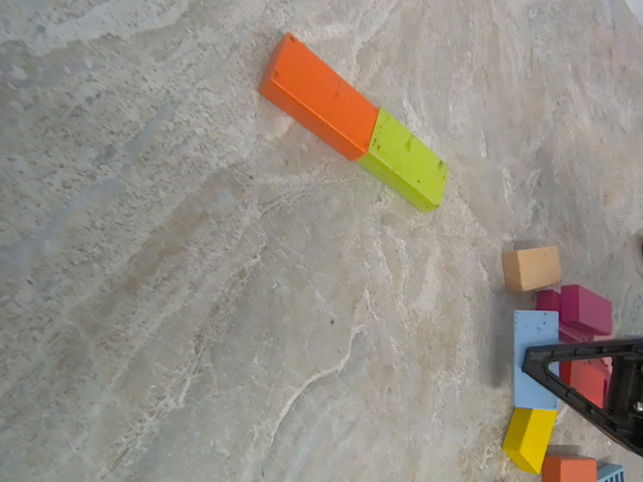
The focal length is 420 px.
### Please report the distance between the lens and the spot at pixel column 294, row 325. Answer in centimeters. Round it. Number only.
21

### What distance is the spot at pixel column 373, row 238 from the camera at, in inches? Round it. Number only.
10

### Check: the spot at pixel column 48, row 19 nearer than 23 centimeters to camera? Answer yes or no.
Yes

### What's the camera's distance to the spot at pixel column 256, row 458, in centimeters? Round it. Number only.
19

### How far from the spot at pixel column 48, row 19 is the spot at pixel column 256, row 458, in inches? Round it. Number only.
7

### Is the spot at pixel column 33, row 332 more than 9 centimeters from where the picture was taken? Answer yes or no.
Yes

